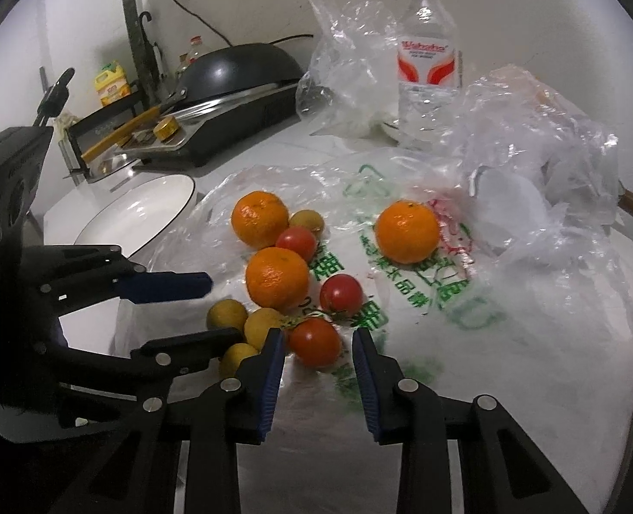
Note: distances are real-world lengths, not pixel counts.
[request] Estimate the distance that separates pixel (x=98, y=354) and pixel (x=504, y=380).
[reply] 19.7 cm.
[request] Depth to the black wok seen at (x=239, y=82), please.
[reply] 40.0 cm.
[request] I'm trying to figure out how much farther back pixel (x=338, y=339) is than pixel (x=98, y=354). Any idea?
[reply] 5.1 cm.
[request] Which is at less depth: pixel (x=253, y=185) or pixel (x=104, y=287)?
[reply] Pixel (x=104, y=287).
